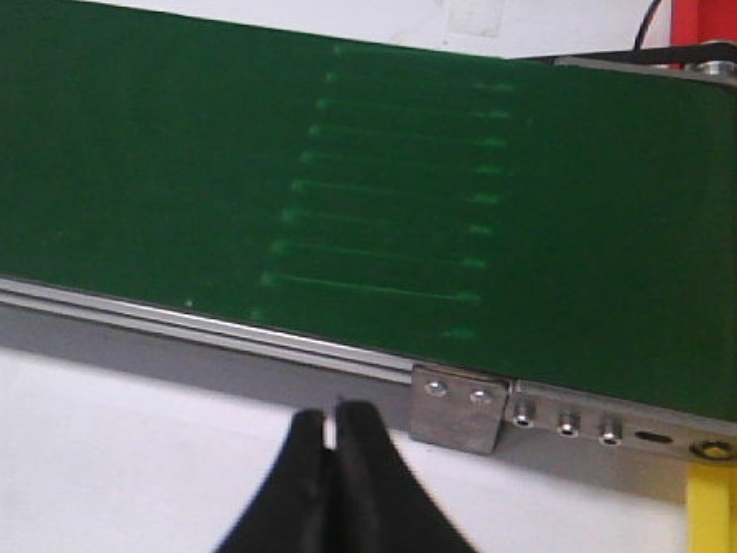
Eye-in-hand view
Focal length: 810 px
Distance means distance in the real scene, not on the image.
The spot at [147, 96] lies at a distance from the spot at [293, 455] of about 28 cm.
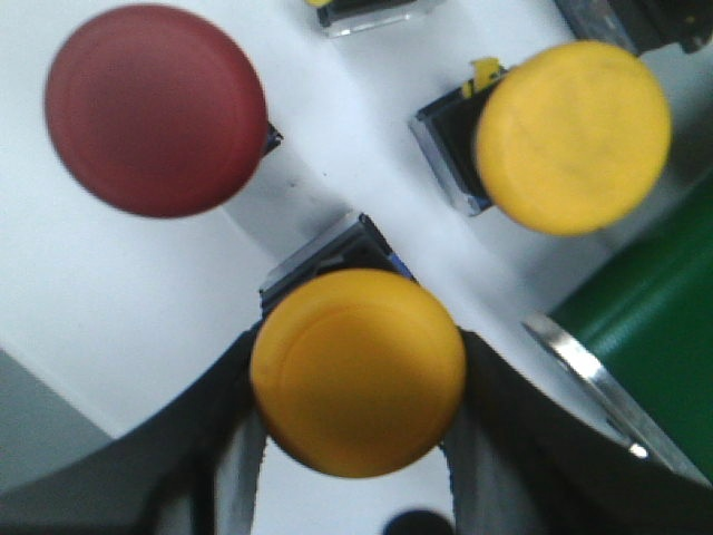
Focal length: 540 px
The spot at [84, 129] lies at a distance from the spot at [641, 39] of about 14 cm.
